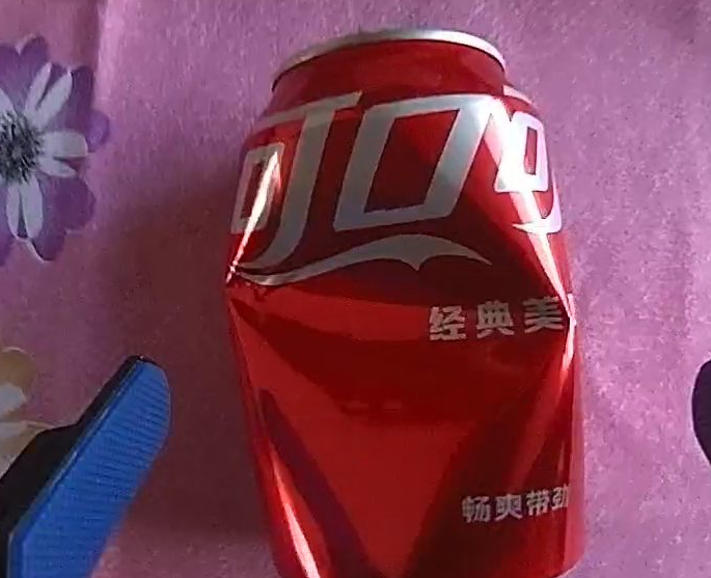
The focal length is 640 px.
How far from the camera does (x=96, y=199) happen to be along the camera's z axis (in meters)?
0.17

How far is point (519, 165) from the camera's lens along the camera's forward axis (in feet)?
0.35

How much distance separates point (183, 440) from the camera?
163mm

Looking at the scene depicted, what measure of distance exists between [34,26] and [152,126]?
5.2 centimetres

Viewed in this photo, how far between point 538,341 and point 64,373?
0.13 metres

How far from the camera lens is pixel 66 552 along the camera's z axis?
0.263ft

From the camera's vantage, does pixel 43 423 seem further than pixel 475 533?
Yes

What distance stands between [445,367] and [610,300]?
83 millimetres

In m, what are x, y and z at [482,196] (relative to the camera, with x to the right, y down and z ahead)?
(0.021, -0.015, 0.102)

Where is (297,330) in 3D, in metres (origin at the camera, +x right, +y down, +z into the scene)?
(-0.010, 0.007, 0.107)

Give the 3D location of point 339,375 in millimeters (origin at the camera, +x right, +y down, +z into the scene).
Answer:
(-3, 14, 106)

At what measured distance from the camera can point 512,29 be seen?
164 millimetres

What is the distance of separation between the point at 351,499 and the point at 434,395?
0.02 metres

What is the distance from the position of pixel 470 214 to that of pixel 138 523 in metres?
0.13

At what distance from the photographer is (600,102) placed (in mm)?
164

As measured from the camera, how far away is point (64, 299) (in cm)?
16.5

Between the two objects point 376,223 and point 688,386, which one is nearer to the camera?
point 376,223

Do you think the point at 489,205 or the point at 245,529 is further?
the point at 245,529

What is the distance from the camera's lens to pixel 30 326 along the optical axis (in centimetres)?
16.5

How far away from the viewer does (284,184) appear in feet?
0.36

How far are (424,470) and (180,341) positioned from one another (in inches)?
3.35
